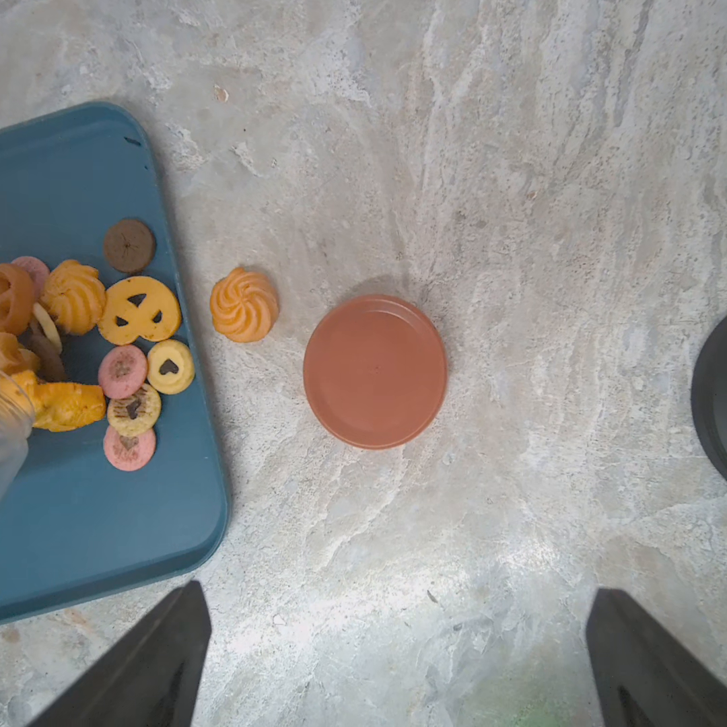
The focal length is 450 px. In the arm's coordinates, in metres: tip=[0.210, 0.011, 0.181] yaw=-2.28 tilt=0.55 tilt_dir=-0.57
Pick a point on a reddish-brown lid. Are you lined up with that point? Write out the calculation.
Reddish-brown lid: pixel (375, 371)
Where the gripper would land: (422, 468)
Gap right in the image ~ -0.025 m
Gap up in the image ~ 0.052 m
Image right, in the arm's axes = (cos(yaw), sin(yaw)) = (cos(-2.28), sin(-2.28)) = (-0.651, -0.759)
Image up, in the arm's axes = (-sin(yaw), cos(yaw)) = (0.759, -0.651)
Move = gap right * image right + gap up * image up = -0.025 * (-0.651, -0.759) + 0.052 * (0.759, -0.651) = (0.056, -0.015) m
New position = tip + move = (0.210, 0.011) + (0.056, -0.015) = (0.266, -0.004) m
Length of the move = sqrt(0.056**2 + (-0.015)**2) = 0.058 m
Lined up (within 0.02 m)? 0.058 >= 0.02, so no
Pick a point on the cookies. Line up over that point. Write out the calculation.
Cookies: pixel (106, 333)
Where the gripper would land: (422, 468)
Gap right in the image ~ -0.186 m
Gap up in the image ~ 0.072 m
Image right, in the arm's axes = (cos(yaw), sin(yaw)) = (cos(-2.28), sin(-2.28)) = (-0.651, -0.759)
Image up, in the arm's axes = (-sin(yaw), cos(yaw)) = (0.759, -0.651)
Move = gap right * image right + gap up * image up = -0.186 * (-0.651, -0.759) + 0.072 * (0.759, -0.651) = (0.176, 0.094) m
New position = tip + move = (0.210, 0.011) + (0.176, 0.094) = (0.386, 0.105) m
Length of the move = sqrt(0.176**2 + 0.094**2) = 0.200 m
Lined up before the move (within 0.02 m)? 0.200 >= 0.02, so no
